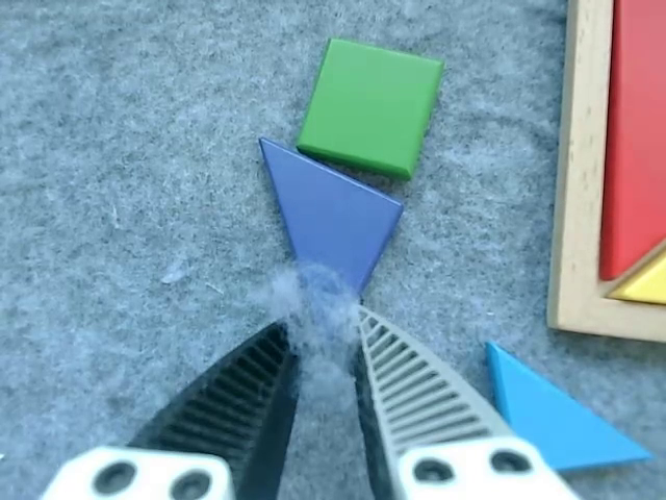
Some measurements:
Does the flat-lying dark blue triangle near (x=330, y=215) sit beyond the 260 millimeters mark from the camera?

No.

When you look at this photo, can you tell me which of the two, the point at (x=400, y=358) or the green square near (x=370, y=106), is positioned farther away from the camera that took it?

The green square near (x=370, y=106).

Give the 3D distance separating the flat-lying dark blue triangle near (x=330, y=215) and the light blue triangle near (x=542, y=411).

~74 millimeters.

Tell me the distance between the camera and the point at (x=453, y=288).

~133 millimeters.

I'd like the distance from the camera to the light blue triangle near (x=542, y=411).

~118 millimeters.

